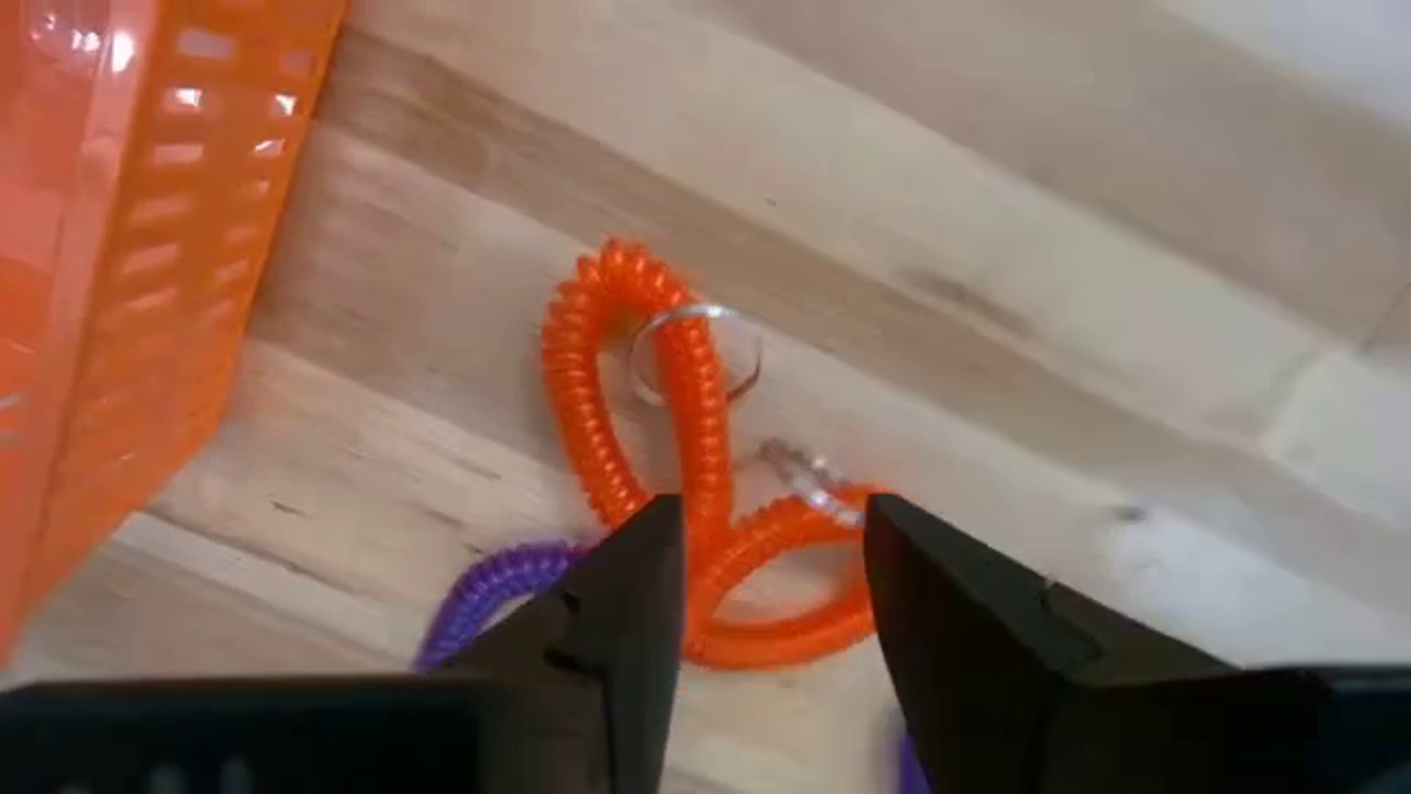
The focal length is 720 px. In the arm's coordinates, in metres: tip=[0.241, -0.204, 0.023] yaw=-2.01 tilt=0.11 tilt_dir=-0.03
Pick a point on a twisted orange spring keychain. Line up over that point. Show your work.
Twisted orange spring keychain: at (702, 477)
Spot straight below the gripper: (779, 448)
Gap right in the image: about -0.015 m
Gap up in the image: about -0.004 m
Image right, in the arm's axes = (cos(yaw), sin(yaw)) = (cos(-2.01), sin(-2.01)) = (-0.425, -0.905)
Image up, in the arm's axes = (-sin(yaw), cos(yaw)) = (0.905, -0.425)
Move = gap right * image right + gap up * image up = -0.015 * (-0.425, -0.905) + (-0.004) * (0.905, -0.425) = (0.003, 0.015) m
Goal = tip + move = (0.241, -0.204) + (0.003, 0.015) = (0.244, -0.189) m
Length of the move = sqrt(0.003^2 + 0.015^2) = 0.015 m
Lined up before moving (within 0.02 m)? 0.015 < 0.02, so yes
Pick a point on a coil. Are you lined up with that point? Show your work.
Coil: at (713, 519)
Spot straight below the gripper: (779, 448)
Gap right in the image: about -0.013 m
Gap up in the image: about -0.013 m
Image right, in the arm's axes = (cos(yaw), sin(yaw)) = (cos(-2.01), sin(-2.01)) = (-0.425, -0.905)
Image up, in the arm's axes = (-sin(yaw), cos(yaw)) = (0.905, -0.425)
Move = gap right * image right + gap up * image up = -0.013 * (-0.425, -0.905) + (-0.013) * (0.905, -0.425) = (-0.006, 0.017) m
Goal = tip + move = (0.241, -0.204) + (-0.006, 0.017) = (0.235, -0.187) m
Length of the move = sqrt((-0.006)^2 + 0.017^2) = 0.018 m
Lined up (within 0.02 m)? 0.018 < 0.02, so yes
